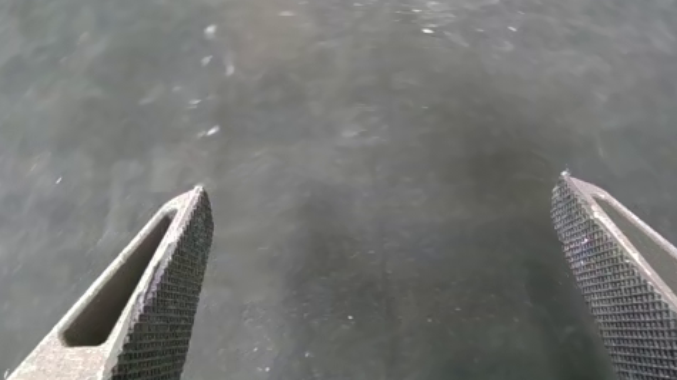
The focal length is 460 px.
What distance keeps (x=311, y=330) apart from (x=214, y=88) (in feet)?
0.43

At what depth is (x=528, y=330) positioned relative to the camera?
0.573ft

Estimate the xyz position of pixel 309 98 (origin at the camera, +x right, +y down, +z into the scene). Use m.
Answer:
(-0.014, -0.045, 0.230)

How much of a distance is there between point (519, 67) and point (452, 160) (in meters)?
0.06

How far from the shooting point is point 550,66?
0.749ft

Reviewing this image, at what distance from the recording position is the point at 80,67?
0.822 feet

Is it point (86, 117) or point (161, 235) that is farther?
point (86, 117)

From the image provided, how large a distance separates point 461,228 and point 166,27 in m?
0.19

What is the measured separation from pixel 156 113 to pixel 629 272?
21.4 centimetres

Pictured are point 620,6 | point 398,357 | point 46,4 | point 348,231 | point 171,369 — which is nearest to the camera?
point 171,369

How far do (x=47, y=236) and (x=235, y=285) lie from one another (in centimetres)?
9.2

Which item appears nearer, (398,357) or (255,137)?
(398,357)

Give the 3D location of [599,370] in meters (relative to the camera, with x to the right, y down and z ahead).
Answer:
(0.098, 0.068, 0.167)

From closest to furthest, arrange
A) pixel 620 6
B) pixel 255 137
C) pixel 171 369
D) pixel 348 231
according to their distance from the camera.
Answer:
pixel 171 369
pixel 348 231
pixel 255 137
pixel 620 6

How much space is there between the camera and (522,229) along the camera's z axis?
0.630 ft

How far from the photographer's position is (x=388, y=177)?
0.21 meters

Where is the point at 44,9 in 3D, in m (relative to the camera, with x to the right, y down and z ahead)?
(-0.171, -0.106, 0.274)

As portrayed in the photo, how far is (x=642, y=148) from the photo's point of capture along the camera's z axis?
0.20 metres

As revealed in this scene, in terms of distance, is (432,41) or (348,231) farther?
(432,41)

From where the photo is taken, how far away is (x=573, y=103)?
21.8cm

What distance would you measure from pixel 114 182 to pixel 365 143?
0.390 ft

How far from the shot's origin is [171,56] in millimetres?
250

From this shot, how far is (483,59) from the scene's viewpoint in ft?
0.77
